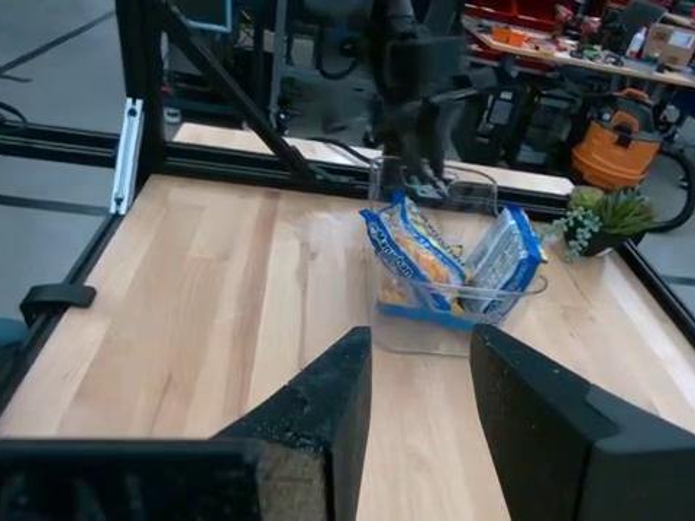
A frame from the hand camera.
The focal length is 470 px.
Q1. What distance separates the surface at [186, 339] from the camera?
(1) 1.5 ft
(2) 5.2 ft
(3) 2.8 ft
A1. (1) 1.5 ft

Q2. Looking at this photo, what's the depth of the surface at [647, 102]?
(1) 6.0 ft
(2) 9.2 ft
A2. (2) 9.2 ft

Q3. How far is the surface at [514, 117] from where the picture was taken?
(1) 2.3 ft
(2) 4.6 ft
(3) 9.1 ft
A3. (3) 9.1 ft

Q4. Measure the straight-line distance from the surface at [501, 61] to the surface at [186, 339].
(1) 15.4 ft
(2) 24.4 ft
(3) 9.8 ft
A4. (3) 9.8 ft

